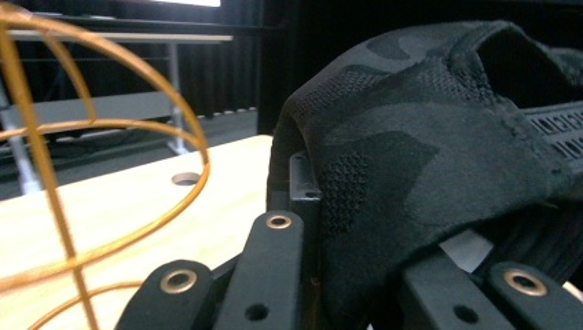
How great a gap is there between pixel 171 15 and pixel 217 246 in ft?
6.707

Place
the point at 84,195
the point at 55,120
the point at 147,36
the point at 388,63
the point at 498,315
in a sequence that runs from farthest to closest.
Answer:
the point at 55,120 > the point at 147,36 > the point at 84,195 > the point at 388,63 > the point at 498,315

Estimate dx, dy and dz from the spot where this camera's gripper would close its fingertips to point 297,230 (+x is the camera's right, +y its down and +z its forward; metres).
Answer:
(-0.008, 0.008, -0.042)

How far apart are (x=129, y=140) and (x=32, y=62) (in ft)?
2.197

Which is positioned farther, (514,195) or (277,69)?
(277,69)

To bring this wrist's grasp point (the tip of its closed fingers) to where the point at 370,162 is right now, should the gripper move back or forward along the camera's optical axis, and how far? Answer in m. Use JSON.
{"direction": "back", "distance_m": 0.036}

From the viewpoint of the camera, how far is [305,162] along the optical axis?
10.5 cm

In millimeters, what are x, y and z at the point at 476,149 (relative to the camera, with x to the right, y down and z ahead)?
(45, -4, 72)

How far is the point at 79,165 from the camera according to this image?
66.38 inches

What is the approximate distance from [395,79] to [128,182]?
49.4cm

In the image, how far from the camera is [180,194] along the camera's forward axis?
0.466 metres

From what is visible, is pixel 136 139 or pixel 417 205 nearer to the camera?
pixel 417 205

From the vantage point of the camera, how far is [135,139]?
2.049 m

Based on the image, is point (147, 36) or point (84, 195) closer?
point (84, 195)

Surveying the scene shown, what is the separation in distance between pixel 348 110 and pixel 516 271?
5.6cm

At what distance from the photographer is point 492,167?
70 mm

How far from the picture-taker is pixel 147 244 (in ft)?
1.197

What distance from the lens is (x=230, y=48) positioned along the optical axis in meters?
2.354

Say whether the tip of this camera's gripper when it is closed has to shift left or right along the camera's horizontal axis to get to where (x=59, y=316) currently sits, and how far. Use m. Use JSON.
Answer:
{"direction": "left", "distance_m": 0.222}

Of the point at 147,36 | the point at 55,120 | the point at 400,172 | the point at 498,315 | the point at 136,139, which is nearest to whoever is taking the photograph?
the point at 498,315

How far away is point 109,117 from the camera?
5.270 feet

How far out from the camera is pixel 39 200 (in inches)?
16.50

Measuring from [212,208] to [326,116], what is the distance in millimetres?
379

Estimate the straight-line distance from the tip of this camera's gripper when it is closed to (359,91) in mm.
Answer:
39

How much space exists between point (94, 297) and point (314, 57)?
1.448 m

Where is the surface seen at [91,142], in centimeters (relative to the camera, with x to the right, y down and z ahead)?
(-130.3, -15.0, 192.7)

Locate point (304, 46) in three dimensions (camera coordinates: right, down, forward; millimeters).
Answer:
(62, -577, 1441)
